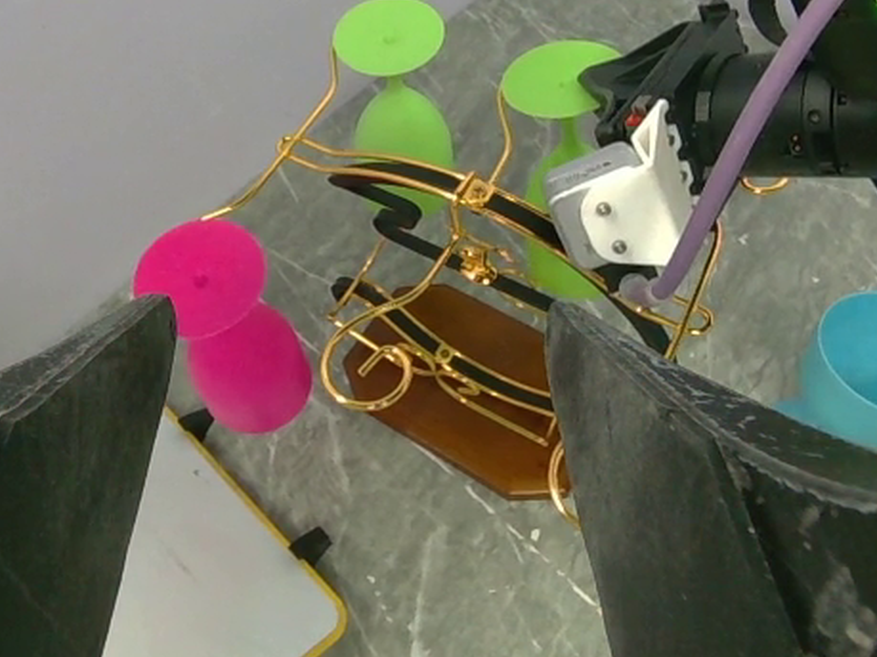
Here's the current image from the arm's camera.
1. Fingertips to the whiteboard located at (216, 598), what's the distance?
About 44.9 centimetres
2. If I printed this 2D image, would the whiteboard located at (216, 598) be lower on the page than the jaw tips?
Yes
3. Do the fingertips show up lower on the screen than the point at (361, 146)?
Yes
